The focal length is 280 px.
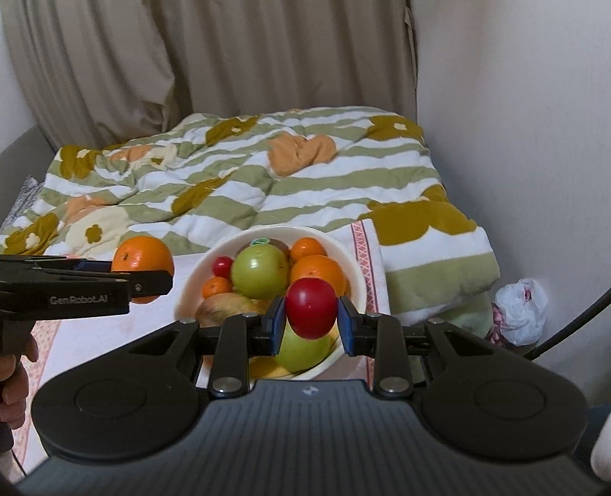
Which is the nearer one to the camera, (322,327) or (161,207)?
(322,327)

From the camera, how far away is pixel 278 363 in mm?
235

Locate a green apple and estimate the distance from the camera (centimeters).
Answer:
[260,272], 24.9 centimeters

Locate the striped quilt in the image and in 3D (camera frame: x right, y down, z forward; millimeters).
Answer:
(248, 191), at (-161, -120, 736)

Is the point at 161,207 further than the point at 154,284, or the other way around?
the point at 161,207

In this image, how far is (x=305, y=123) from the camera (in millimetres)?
1069

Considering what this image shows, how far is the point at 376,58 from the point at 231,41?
26.66 inches

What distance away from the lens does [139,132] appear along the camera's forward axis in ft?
4.019

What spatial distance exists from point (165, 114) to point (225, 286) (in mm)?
1247

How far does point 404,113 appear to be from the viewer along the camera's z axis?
3.909 ft

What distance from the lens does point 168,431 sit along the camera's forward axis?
1.53 inches

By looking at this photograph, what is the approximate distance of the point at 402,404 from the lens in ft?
0.164

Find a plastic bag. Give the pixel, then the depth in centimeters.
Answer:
(521, 309), 49.9 centimeters

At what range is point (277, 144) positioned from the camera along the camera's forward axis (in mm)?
857

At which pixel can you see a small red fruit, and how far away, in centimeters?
[311, 313], 12.9 centimeters

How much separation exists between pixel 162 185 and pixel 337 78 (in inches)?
36.29

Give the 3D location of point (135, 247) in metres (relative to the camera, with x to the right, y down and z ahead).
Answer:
(-0.138, 0.009, 0.197)

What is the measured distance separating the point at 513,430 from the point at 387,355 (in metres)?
0.042

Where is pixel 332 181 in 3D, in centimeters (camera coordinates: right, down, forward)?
(6.1, -15.4, 77.5)

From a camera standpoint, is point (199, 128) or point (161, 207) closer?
point (161, 207)

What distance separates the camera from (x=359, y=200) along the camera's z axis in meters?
0.664
